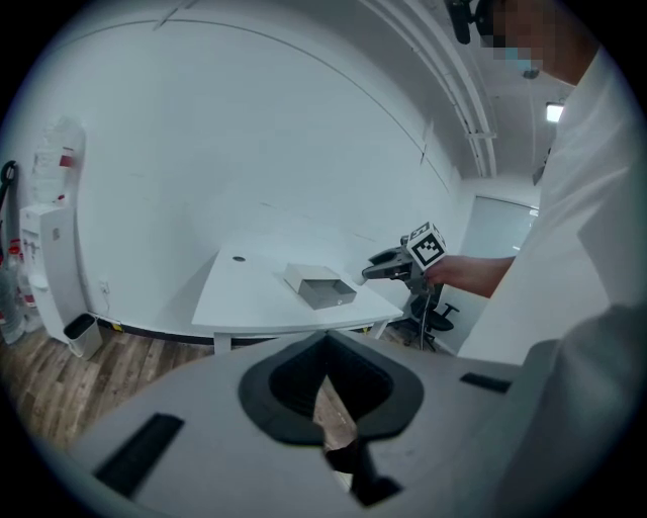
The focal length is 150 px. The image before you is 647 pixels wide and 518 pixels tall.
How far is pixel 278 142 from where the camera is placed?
70.4 centimetres

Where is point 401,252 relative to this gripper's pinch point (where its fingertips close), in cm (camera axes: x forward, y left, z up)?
(23.4, -17.8, 6.7)

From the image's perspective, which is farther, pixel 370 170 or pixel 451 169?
pixel 451 169

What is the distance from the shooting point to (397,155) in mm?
1094

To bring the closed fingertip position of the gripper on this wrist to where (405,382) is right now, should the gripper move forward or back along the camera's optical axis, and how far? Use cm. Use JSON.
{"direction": "back", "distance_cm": 6.2}

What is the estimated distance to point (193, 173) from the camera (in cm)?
56.2

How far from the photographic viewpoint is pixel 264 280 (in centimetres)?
60.5

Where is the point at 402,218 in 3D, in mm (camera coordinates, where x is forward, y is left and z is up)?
(1352, -758, 388)

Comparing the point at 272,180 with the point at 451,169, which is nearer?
the point at 272,180

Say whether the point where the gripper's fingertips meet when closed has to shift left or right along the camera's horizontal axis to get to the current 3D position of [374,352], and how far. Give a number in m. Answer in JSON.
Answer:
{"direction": "right", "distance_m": 0.020}

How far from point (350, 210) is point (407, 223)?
0.750m

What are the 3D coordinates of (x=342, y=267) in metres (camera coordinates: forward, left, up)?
(1.185, -0.140, -0.074)

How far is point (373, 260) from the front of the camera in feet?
1.295

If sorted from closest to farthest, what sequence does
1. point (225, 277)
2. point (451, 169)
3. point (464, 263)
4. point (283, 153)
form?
point (464, 263) → point (225, 277) → point (283, 153) → point (451, 169)

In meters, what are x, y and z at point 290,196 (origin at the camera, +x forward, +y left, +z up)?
(0.843, 0.196, 0.359)

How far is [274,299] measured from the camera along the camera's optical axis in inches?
19.72

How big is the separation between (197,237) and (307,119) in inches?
36.09

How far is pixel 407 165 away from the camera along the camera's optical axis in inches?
46.48

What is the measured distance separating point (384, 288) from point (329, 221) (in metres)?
1.065

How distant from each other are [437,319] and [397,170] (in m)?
1.891

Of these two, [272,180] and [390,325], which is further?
[390,325]

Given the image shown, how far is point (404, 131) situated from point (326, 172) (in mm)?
963

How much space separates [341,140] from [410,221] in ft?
3.449

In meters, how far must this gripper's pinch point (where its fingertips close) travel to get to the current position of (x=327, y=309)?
0.468

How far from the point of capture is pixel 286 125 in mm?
687

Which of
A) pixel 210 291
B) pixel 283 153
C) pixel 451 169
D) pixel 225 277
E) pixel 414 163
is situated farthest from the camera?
pixel 451 169

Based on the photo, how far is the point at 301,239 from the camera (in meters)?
0.958
